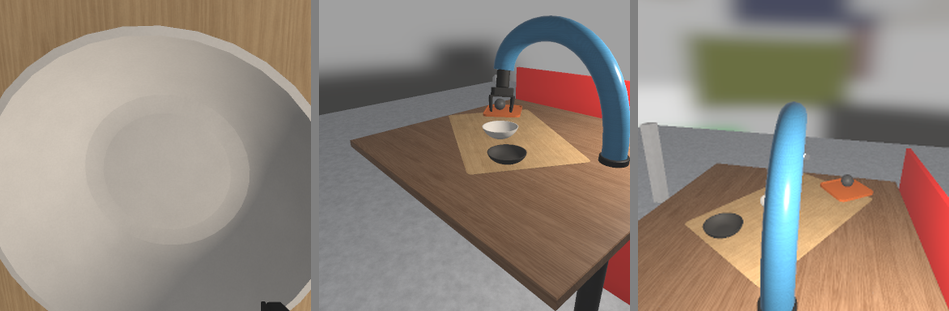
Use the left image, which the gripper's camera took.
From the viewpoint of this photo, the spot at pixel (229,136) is 19.6 centimetres away.
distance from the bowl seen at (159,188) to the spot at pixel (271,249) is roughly 5.7 centimetres
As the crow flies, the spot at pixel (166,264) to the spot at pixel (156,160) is 5.3 centimetres.
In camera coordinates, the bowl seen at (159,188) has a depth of 21.1 centimetres.
